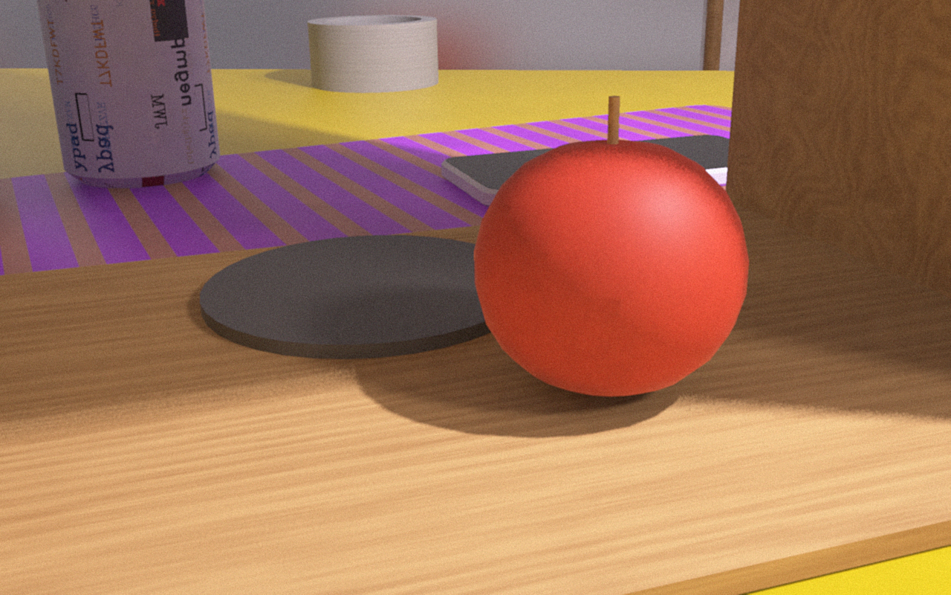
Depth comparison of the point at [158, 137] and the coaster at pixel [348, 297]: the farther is the point at [158, 137].
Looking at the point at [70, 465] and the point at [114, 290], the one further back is the point at [114, 290].
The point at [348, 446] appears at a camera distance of 20.6 centimeters.
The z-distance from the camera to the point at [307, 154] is 51.5 centimeters.
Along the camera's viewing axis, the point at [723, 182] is 43.4 centimeters out.
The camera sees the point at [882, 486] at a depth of 18.8 centimeters.
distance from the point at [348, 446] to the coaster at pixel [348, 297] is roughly 8.1 centimeters
